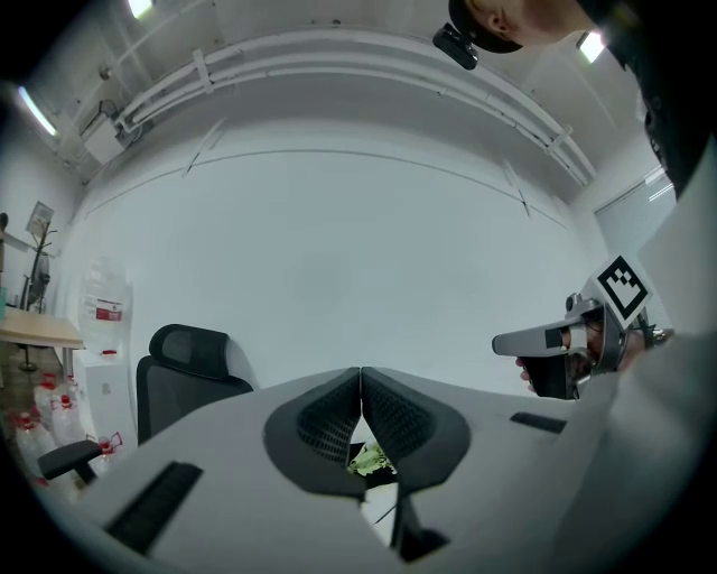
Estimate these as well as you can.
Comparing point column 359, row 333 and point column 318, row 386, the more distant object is point column 359, row 333.
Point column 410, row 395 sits 2.8 inches from the camera.
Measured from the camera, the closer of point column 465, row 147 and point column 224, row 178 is point column 224, row 178.
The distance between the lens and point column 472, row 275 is 27.8 inches.
